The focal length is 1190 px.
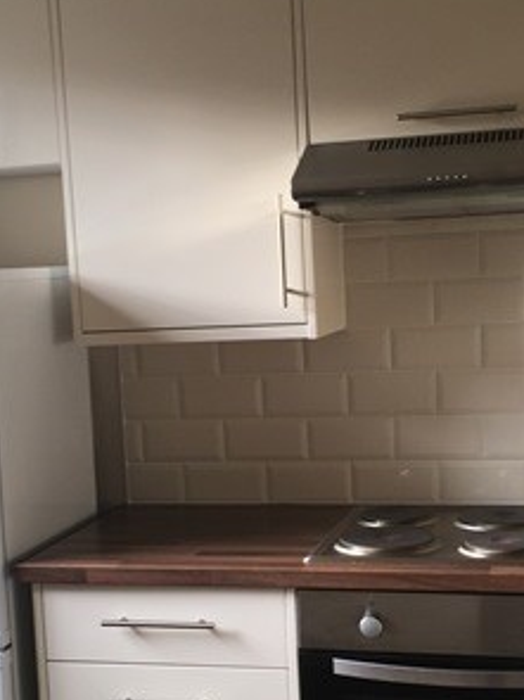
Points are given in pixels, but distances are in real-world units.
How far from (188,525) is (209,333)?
450 millimetres

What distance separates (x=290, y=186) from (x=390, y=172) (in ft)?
0.84

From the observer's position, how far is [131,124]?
8.53ft

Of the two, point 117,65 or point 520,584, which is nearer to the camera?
point 520,584

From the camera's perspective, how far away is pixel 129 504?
2.97m

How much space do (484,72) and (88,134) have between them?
854 millimetres

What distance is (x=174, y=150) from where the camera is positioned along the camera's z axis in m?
2.58

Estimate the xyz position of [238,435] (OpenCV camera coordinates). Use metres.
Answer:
(-0.06, 0.21, 2.90)

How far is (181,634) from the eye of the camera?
235 centimetres

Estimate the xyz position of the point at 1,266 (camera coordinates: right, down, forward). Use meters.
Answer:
(-0.66, -0.21, 3.03)

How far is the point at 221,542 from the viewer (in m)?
2.50

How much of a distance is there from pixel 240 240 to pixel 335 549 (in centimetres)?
69

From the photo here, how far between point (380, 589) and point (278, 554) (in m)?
0.24

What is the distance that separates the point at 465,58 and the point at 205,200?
2.02 feet

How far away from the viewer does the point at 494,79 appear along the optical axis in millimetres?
2417

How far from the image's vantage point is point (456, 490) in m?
2.75

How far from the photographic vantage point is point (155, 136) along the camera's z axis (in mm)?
2586

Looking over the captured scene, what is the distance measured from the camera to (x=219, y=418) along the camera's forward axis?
2.91 m

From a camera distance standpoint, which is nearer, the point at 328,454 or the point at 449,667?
the point at 449,667

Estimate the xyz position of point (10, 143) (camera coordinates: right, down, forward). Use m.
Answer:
(-0.56, -0.46, 2.68)
